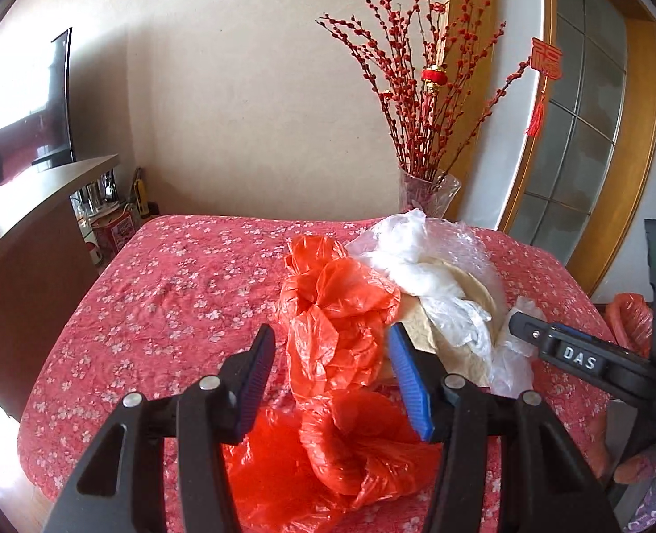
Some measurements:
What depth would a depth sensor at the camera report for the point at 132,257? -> It's about 27.4 cm away.
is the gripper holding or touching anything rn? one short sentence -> The gripper doesn't appear to be holding anything; its jaws are open.
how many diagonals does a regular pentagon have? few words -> Five diagonals
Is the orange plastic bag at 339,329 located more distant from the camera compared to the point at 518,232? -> No
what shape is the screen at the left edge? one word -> Rectangular
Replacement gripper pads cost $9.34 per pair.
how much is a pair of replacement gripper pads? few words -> $9.34 per pair
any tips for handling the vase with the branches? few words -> Keep it upright, grip gently
